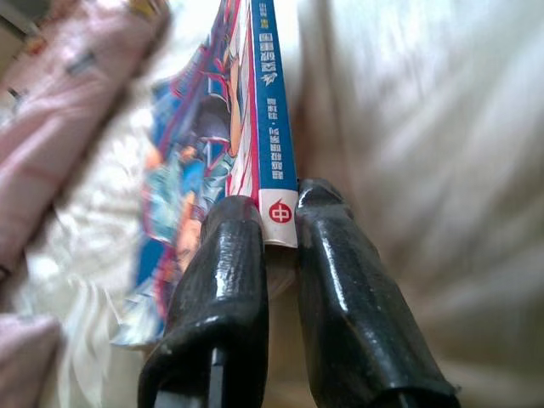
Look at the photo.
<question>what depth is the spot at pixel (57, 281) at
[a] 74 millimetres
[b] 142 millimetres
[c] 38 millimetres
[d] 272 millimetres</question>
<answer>d</answer>
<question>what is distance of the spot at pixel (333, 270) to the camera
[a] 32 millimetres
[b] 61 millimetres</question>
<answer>b</answer>
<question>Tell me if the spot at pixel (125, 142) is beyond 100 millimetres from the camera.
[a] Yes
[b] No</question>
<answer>a</answer>
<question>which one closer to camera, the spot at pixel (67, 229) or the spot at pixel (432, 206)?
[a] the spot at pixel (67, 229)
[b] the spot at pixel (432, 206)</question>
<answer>b</answer>
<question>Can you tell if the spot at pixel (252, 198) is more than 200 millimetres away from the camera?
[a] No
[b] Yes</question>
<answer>a</answer>
